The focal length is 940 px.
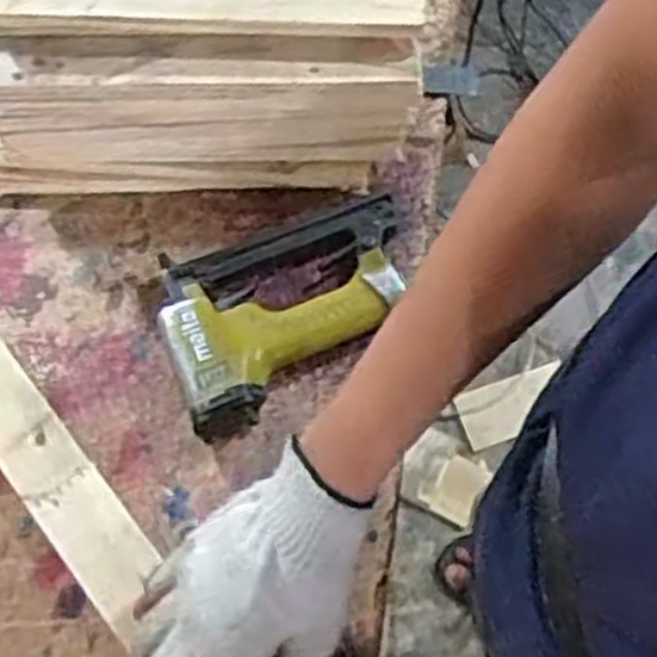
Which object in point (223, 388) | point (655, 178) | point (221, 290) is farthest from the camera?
point (221, 290)

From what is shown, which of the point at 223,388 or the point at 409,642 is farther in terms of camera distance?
the point at 409,642

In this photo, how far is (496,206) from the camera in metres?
0.438

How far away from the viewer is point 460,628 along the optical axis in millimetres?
1270

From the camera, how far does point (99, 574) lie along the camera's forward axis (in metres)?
0.598

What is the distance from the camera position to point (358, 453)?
0.486 m

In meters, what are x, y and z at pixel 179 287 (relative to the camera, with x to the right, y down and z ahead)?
(-0.101, -0.029, 0.657)

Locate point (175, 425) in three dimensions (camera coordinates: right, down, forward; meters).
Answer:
(-0.100, 0.063, 0.649)

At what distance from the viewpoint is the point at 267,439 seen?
0.639 m

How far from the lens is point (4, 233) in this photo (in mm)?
726

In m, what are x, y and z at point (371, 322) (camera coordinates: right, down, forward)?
(0.030, -0.004, 0.645)

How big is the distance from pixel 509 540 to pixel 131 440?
30.6 cm

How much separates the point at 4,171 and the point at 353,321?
0.295 m

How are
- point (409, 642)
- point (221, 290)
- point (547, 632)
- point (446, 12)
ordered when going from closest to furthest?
point (547, 632) < point (221, 290) < point (446, 12) < point (409, 642)

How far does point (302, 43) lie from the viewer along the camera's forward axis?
2.022 feet

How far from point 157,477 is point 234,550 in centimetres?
14.0

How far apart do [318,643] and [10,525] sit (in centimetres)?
22.4

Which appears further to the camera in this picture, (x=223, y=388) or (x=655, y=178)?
(x=223, y=388)

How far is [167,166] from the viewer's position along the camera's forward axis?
0.703 meters

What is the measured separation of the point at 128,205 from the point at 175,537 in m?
0.257

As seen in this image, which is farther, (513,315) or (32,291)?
(32,291)

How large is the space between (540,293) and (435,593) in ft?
3.004

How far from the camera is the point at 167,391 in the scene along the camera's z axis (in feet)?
2.169
